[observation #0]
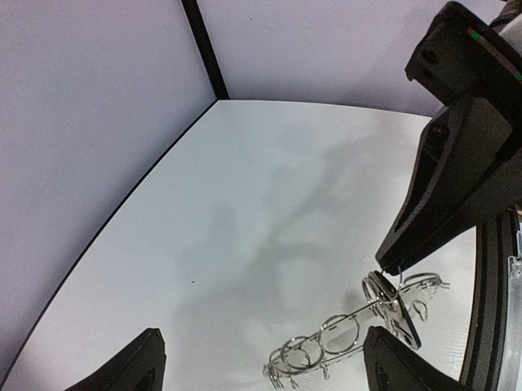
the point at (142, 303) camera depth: 41.9 cm
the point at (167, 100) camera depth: 70.2 cm
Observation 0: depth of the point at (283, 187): 51.4 cm
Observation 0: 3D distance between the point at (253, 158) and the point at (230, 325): 35.2 cm
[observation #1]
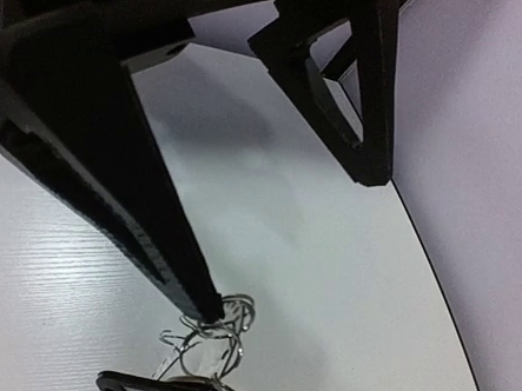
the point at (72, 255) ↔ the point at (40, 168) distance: 28.3 cm
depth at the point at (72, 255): 34.6 cm
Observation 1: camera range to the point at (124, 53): 11.1 cm
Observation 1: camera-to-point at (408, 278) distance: 58.6 cm
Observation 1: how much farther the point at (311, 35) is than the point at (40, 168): 3.7 cm
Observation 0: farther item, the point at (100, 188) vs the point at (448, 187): the point at (100, 188)
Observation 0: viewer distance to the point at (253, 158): 59.6 cm
